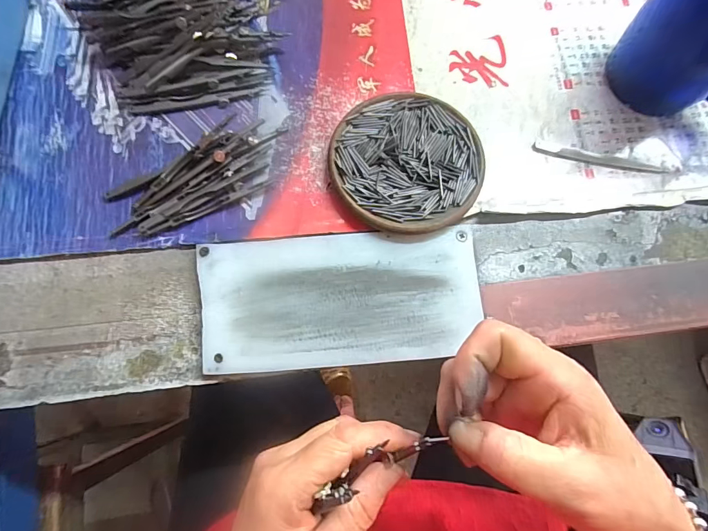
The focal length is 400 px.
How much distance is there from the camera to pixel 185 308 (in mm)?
288

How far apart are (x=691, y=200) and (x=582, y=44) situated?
160 millimetres

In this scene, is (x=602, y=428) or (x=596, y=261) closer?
(x=602, y=428)

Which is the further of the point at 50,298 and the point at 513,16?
the point at 513,16

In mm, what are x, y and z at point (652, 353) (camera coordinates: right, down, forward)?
(705, 208, 947)

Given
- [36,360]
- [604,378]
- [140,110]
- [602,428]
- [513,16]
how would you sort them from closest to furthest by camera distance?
[602,428]
[36,360]
[140,110]
[513,16]
[604,378]

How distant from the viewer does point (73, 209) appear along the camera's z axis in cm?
30.0

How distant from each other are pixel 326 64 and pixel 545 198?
208 millimetres

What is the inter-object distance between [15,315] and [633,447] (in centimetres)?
38.2

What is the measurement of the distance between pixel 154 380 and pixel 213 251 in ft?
0.32

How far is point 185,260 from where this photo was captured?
0.970 feet

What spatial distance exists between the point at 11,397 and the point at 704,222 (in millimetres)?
523

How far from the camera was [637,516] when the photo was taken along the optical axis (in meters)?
0.17

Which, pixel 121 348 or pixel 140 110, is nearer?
pixel 121 348

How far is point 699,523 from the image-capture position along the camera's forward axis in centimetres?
19.1

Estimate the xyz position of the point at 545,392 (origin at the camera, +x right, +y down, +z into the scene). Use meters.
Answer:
(0.087, 0.058, 0.182)

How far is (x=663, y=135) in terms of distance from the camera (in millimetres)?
330

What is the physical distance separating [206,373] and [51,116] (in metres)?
0.24

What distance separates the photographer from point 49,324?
0.28 metres

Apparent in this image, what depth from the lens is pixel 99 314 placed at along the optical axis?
0.938 ft

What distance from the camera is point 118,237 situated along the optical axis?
29.6 centimetres

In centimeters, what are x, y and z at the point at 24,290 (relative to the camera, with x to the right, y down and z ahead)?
(-23.7, 1.8, 28.8)

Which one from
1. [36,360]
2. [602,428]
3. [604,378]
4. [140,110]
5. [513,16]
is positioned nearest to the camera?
[602,428]
